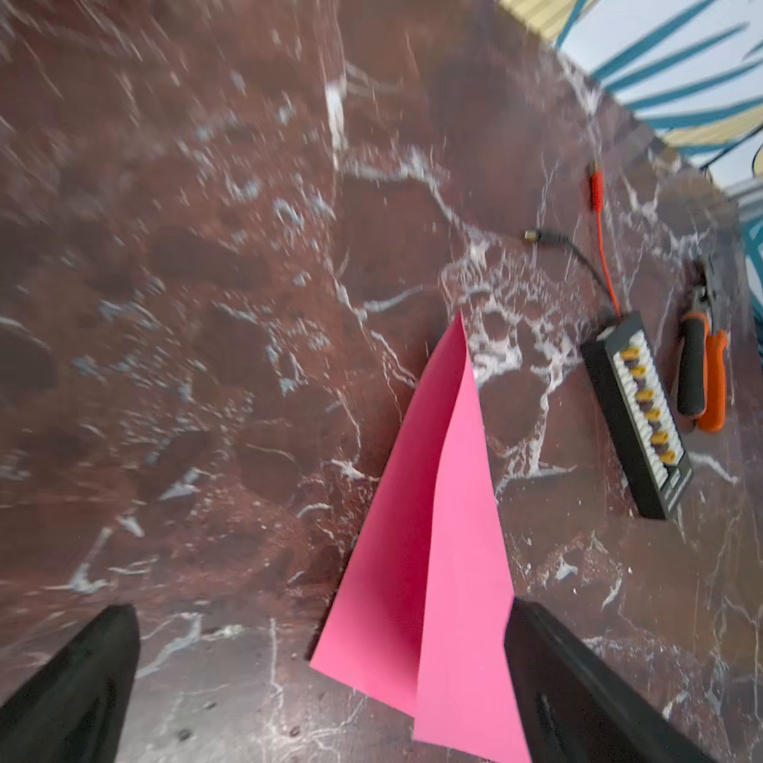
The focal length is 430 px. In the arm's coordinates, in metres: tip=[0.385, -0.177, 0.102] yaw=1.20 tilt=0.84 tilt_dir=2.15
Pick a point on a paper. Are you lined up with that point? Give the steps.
Paper: pixel (383, 634)
Where the gripper would land if lowered vertically: (199, 553)
Gap right in the picture ~ 0.089 m
Gap up in the picture ~ -0.042 m
Picture right, in the arm's axes = (cos(yaw), sin(yaw)) = (cos(1.20), sin(1.20)) = (0.362, 0.932)
Picture up, in the arm's axes = (-sin(yaw), cos(yaw)) = (-0.932, 0.362)
Move = gap right * picture right + gap up * picture up = 0.089 * (0.362, 0.932) + (-0.042) * (-0.932, 0.362) = (0.071, 0.068) m
Goal = tip + move = (0.385, -0.177) + (0.071, 0.068) = (0.456, -0.109) m
Distance to move = sqrt(0.071**2 + 0.068**2) = 0.098 m
Lined up (within 0.02 m)? 0.098 >= 0.02, so no
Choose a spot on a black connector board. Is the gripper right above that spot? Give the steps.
Black connector board: pixel (621, 367)
Where the gripper would land if lowered vertically: (199, 553)
Gap right in the picture ~ 0.307 m
Gap up in the picture ~ 0.099 m
Picture right, in the arm's axes = (cos(yaw), sin(yaw)) = (cos(1.20), sin(1.20)) = (0.362, 0.932)
Picture up, in the arm's axes = (-sin(yaw), cos(yaw)) = (-0.932, 0.362)
Move = gap right * picture right + gap up * picture up = 0.307 * (0.362, 0.932) + 0.099 * (-0.932, 0.362) = (0.019, 0.322) m
Goal = tip + move = (0.385, -0.177) + (0.019, 0.322) = (0.404, 0.145) m
Distance to move = sqrt(0.019**2 + 0.322**2) = 0.323 m
Lined up (within 0.02 m)? 0.323 >= 0.02, so no
